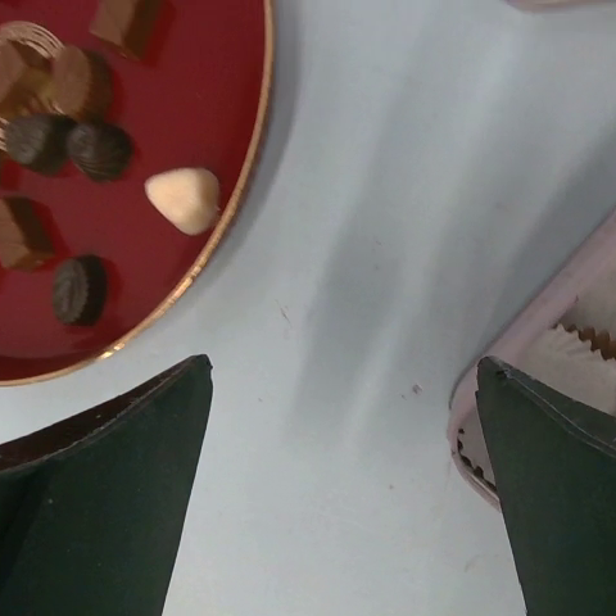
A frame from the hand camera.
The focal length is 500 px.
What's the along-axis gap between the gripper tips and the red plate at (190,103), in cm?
15.0 cm
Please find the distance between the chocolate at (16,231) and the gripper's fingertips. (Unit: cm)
20.0 cm
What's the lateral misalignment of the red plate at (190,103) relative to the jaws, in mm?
left: 74 mm
